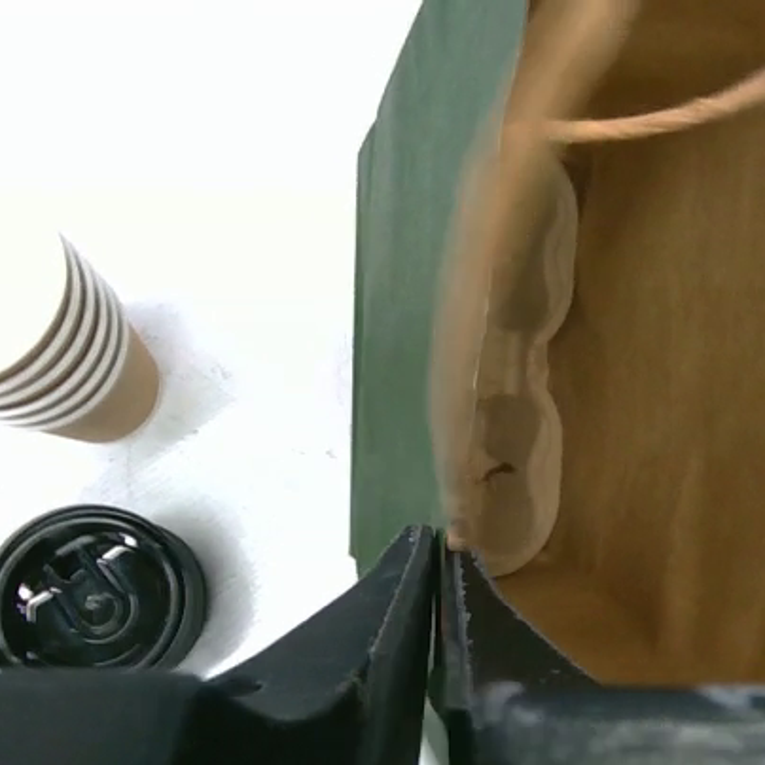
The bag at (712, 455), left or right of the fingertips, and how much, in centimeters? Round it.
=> I'd say 8 centimeters to the right.
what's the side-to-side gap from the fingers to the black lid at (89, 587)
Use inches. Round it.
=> 7 inches to the left, roughly.
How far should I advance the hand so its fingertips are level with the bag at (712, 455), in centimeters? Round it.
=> Still 6 centimeters.
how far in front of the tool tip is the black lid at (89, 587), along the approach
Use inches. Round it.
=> 4 inches along the approach axis.
